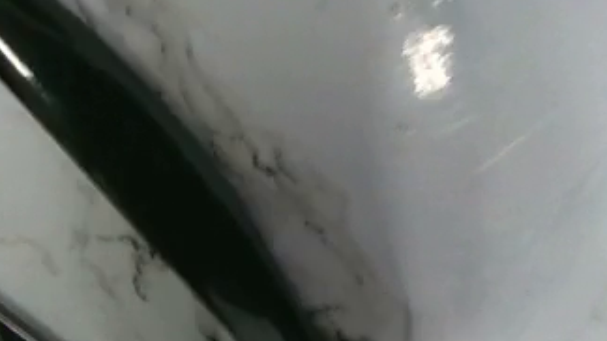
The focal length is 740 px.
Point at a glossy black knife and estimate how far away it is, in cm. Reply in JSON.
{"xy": [77, 85], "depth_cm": 11.4}
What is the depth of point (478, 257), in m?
0.14
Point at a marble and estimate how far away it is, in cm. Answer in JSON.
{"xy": [555, 90], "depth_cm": 12.6}
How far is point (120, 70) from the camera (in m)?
0.12
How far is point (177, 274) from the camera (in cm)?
13.7
